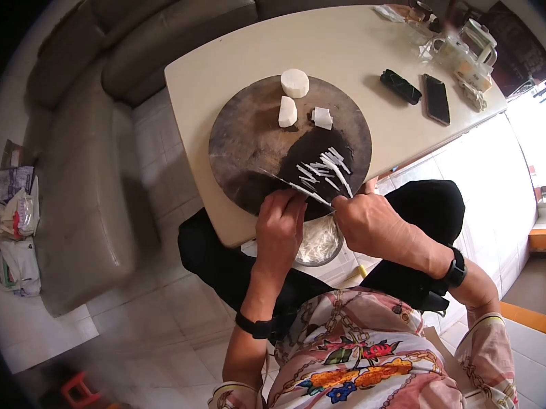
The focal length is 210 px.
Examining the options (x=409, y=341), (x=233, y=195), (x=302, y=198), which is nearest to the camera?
(x=409, y=341)

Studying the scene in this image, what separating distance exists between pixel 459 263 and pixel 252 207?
0.341 meters

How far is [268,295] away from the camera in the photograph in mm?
302

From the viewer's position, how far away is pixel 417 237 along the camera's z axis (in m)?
0.206

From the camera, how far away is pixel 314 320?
0.337 metres

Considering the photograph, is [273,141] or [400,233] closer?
[400,233]

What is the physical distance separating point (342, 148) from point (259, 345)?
14.92 inches

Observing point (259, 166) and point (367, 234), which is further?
point (259, 166)

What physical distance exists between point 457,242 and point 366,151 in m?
0.911

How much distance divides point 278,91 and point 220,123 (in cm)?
13.6

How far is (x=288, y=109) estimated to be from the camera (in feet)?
1.136

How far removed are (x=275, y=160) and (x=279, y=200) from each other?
0.311 ft

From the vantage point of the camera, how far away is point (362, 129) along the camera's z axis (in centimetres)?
36.1

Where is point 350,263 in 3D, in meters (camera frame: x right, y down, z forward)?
(0.330, 0.250, 0.830)

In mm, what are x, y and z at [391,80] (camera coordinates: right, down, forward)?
(277, -309, 383)

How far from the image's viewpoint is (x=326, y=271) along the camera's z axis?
0.830 meters

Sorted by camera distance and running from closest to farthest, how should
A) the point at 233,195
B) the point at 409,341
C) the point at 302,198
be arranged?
1. the point at 409,341
2. the point at 302,198
3. the point at 233,195

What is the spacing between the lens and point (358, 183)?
34.9 centimetres

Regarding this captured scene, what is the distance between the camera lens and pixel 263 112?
0.385 m

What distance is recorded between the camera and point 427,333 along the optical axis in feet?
0.837

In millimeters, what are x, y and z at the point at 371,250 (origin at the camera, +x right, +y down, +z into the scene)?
(118, 55, 227)

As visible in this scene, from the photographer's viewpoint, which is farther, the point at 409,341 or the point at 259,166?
the point at 259,166

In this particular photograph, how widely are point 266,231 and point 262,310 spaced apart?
127mm
